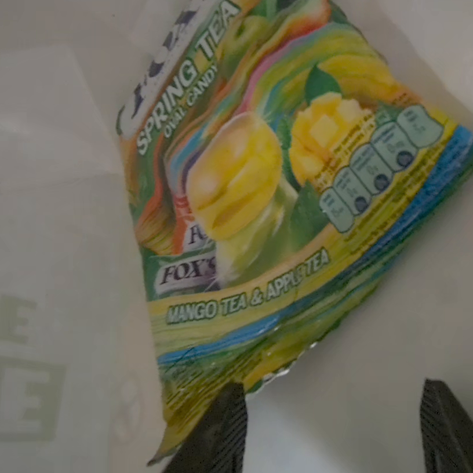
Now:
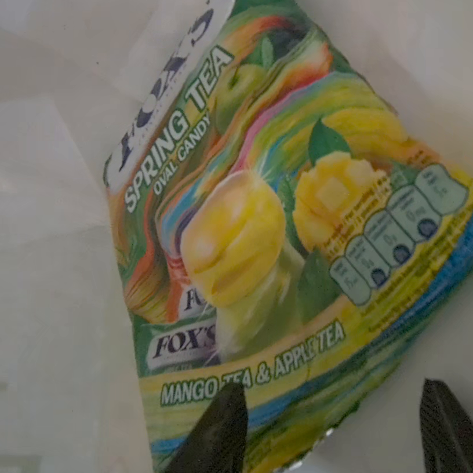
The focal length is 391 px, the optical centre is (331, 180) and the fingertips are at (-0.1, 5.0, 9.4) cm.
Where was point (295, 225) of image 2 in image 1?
[290, 161]
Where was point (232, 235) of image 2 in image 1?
[233, 172]
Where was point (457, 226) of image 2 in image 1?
[431, 157]
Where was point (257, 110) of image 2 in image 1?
[260, 57]
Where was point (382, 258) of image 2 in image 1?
[364, 187]
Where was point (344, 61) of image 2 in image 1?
[341, 14]
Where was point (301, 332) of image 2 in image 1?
[292, 260]
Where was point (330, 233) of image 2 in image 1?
[321, 166]
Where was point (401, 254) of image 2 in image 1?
[381, 182]
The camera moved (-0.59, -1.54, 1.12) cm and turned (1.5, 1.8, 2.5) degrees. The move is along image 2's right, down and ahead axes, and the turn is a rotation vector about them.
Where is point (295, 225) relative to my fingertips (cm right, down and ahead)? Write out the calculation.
In image 1: (290, 161)
Lens distortion: small
Without the rotation = (290, 161) rotated by (-1.5, -1.8, -2.5) degrees = (277, 173)
Shift in y = 173 − 225 = -52 px
Pixels from centre = 173 − 180 = -7 px
Depth = (focal length × move down − pixels from centre × move ahead) / shift = (391 × (-1.54) − (-7) × 1.12) / (-52) = (-602.14 − (-7.84)) / (-52) = -594.3 / (-52) = 11.4 cm
Right of the camera = (x − centre x) × depth / focal length = (295 − 331) × 11.4 / 391 = -1.0 cm
Down from the camera = (y − centre y) × depth / focal length = (225 − 180) × 11.4 / 391 = 1.3 cm
Offset = (right, down, depth) − fingertips = (-1.0, 1.3, 11.4) − (-0.1, 5.0, 9.4) = (-0.9, -3.7, 2.0) cm
Between the fingers? no
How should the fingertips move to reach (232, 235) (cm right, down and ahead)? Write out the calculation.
In image 1: (233, 172)
Lens distortion: small, but non-square pixels can throw off triangulation
Estimated depth ≈ 13.0 cm
Right of the camera = (x − centre x) × depth / focal length = (232 − 331) × 13.0 / 391 = -3.3 cm
Down from the camera = (y − centre y) × depth / focal length = (235 − 180) × 13.0 / 391 = 1.8 cm
Offset = (right, down, depth) − fingertips = (-3.3, 1.8, 13.0) − (-0.1, 5.0, 9.4) = (-3.2, -3.2, 3.6) cm
Between the fingers? no
